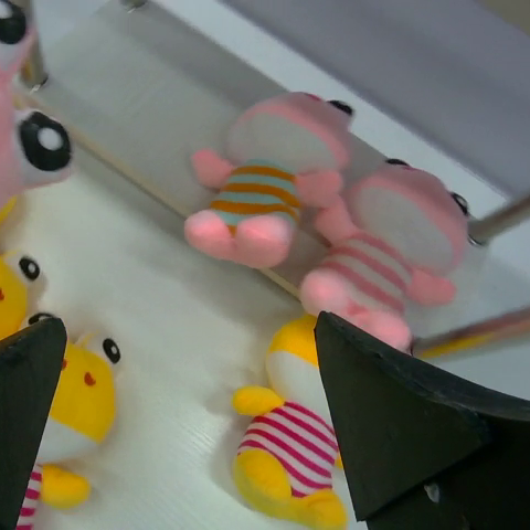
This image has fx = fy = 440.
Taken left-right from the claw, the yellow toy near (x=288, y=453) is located 7.3cm right.
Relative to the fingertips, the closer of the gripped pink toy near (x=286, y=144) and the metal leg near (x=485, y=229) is the gripped pink toy.
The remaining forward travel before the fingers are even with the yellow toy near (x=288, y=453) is 2.8cm.
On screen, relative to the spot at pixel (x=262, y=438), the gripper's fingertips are higher.
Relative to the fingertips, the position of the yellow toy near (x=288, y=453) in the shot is lower.
